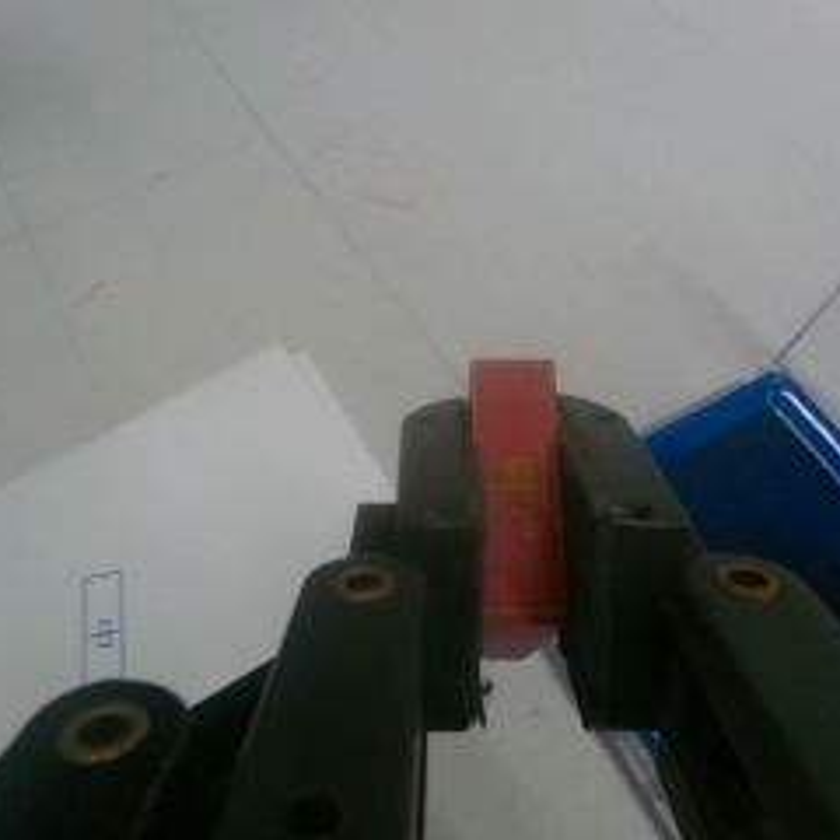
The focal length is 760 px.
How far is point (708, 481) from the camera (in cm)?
18.0
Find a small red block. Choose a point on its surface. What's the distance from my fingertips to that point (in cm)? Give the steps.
Where the fingertips would meet: at (499, 463), depth ≈ 11.2 cm
Small red block: at (512, 460), depth ≈ 9.5 cm
Forward = object depth - fingertip depth = 9.5 - 11.2 = -1.7 cm
Right of the fingertips ≈ 0.0 cm
Down from the fingertips ≈ -0.1 cm
Distance = sqrt(forward^2 + right^2 + down^2) = sqrt((-1.7)^2 + 0.0^2 + (-0.1)^2) = 1.7 cm
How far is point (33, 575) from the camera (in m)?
0.192
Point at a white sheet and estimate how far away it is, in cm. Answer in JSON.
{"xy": [47, 579], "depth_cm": 19.1}
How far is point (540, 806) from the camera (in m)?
0.159
